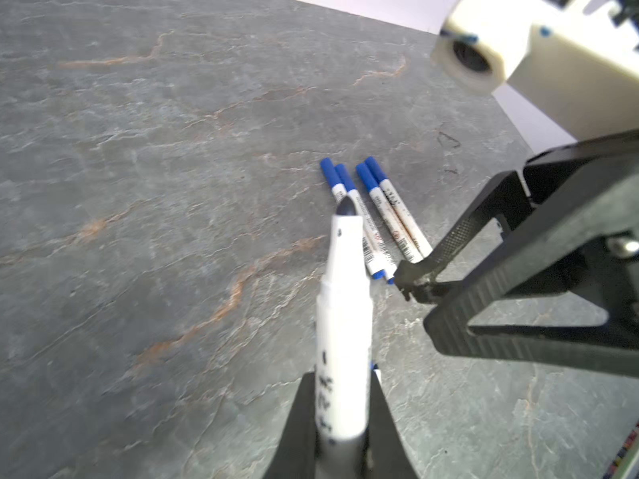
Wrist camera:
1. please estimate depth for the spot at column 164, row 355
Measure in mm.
Close to 191 millimetres.
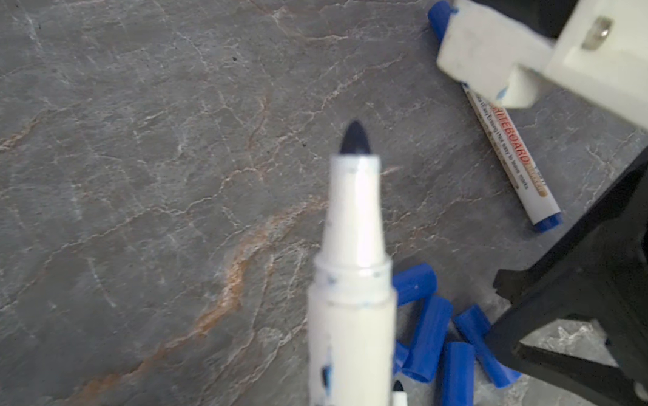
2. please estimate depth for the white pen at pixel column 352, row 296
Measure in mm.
Close to 55 millimetres.
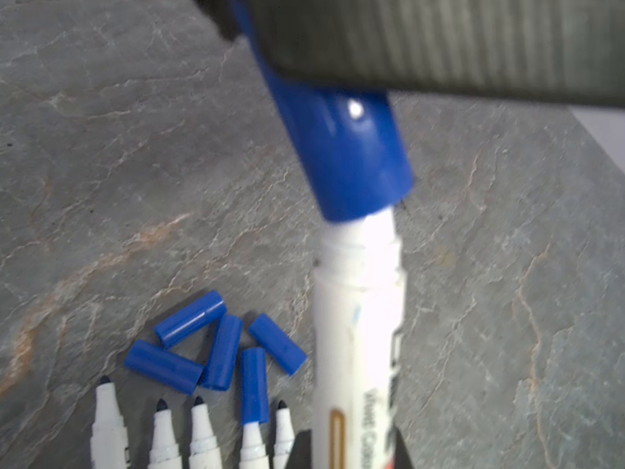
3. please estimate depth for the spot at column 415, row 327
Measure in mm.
Close to 251 millimetres.
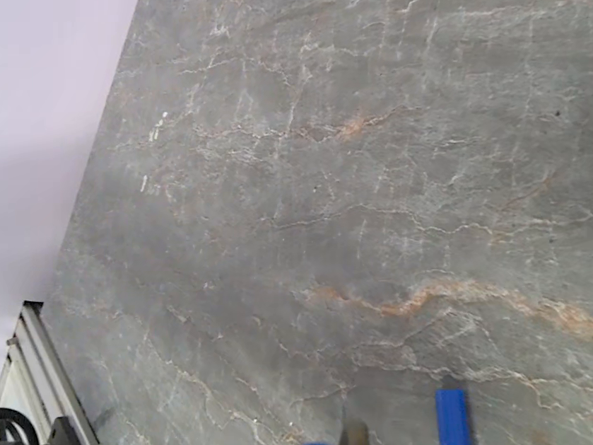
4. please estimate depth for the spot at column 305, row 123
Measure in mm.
Close to 336 millimetres.
